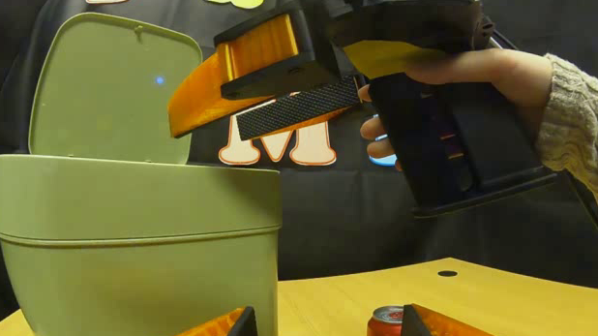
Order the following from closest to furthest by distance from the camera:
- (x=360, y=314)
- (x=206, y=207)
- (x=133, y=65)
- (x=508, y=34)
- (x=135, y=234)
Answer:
(x=135, y=234)
(x=206, y=207)
(x=133, y=65)
(x=360, y=314)
(x=508, y=34)

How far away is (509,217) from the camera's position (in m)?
0.817

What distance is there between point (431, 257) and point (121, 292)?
102.1 centimetres

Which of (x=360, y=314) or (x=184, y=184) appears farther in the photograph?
(x=360, y=314)

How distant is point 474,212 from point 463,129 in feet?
3.088

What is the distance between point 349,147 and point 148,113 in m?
0.666

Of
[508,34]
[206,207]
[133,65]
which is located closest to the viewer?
[206,207]

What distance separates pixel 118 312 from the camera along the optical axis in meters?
0.125

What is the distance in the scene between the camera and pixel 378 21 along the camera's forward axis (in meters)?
0.095

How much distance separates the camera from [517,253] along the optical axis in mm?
783

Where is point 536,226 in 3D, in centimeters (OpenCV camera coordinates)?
(76.4, 21.4, 75.6)

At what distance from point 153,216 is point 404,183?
2.891 feet

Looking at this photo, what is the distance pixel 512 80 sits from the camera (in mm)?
110

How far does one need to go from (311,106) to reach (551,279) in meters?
1.068

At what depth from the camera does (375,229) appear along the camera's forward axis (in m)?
0.877

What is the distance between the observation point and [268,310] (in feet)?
0.652

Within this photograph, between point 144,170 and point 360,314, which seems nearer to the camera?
point 144,170

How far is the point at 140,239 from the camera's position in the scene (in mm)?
139

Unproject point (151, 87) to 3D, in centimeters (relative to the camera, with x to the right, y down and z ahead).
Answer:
(-15.8, -9.6, 28.8)

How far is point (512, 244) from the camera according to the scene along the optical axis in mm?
797

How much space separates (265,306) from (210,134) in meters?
0.636

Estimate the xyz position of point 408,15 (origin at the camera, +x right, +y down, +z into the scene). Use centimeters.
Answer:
(3.7, -6.2, 9.0)
